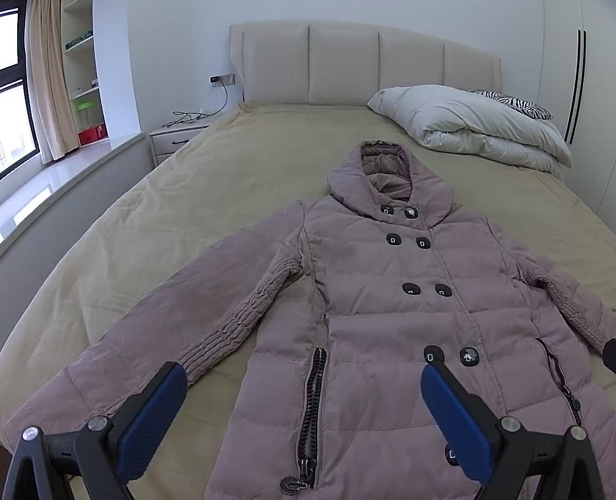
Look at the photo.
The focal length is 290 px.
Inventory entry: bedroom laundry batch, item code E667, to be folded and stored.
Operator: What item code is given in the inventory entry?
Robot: The item code given is E667.
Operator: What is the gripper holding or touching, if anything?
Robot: The gripper does not appear to be holding anything.
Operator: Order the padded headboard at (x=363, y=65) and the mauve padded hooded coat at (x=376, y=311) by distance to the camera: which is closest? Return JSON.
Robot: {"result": "mauve padded hooded coat"}
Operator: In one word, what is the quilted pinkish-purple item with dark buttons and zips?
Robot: Coat
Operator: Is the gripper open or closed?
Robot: It is open.
